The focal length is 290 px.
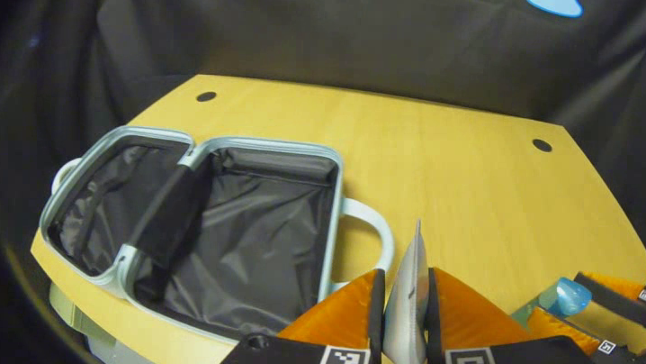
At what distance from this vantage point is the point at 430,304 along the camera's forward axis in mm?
98

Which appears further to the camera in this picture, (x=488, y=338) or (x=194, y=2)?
(x=194, y=2)

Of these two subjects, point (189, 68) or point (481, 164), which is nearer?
point (481, 164)

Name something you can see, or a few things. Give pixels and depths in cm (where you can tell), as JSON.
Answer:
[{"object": "bottle", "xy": [566, 294]}, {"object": "wooden table", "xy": [465, 185], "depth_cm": 43.8}, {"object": "small pale-blue suitcase", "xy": [340, 219]}]

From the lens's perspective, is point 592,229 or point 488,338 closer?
point 488,338

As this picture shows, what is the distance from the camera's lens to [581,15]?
0.351 metres

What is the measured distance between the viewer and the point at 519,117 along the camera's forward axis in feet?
2.051

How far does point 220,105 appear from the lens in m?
0.645

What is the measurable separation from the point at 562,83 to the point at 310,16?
67.1 centimetres

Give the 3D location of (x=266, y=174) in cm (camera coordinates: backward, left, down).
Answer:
(-43.5, 8.7, -1.1)

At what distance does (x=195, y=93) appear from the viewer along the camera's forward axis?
70.3 centimetres

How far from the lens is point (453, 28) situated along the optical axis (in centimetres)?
50.3

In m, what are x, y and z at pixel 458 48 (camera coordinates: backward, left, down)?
(-0.537, -0.293, -0.350)

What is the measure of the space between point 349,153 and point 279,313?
32.5cm

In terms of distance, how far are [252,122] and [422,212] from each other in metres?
0.401

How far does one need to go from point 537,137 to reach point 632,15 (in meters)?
0.501

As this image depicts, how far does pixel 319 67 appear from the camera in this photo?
66.8 centimetres

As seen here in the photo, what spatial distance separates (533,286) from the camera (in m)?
0.282
